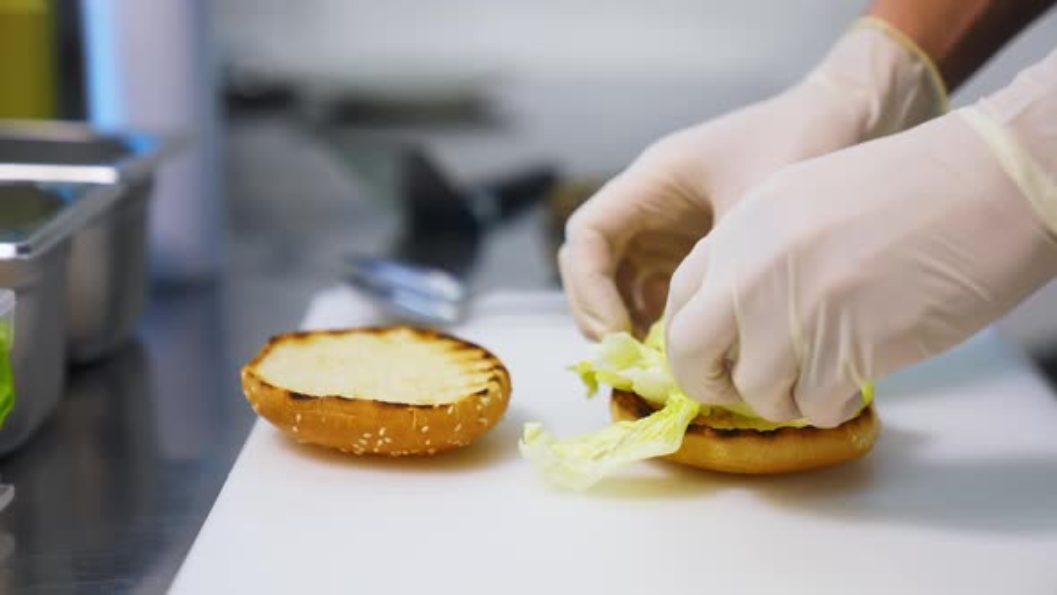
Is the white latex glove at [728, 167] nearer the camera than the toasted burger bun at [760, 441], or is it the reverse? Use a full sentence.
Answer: In this photo, of the white latex glove at [728, 167] and the toasted burger bun at [760, 441], the one closer to the camera is the toasted burger bun.
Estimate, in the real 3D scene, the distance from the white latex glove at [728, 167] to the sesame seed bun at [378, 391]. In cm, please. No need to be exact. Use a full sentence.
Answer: As the crow flies, the white latex glove at [728, 167] to the sesame seed bun at [378, 391] is 19 cm.
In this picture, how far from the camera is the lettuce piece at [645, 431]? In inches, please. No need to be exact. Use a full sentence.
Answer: The camera sees the lettuce piece at [645, 431] at a depth of 28 in.
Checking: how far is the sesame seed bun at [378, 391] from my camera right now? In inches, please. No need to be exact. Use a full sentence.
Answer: The estimated depth of the sesame seed bun at [378, 391] from the camera is 30 in.
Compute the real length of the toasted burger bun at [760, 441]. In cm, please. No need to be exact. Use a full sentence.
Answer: The maximum extent of the toasted burger bun at [760, 441] is roughly 9 cm.
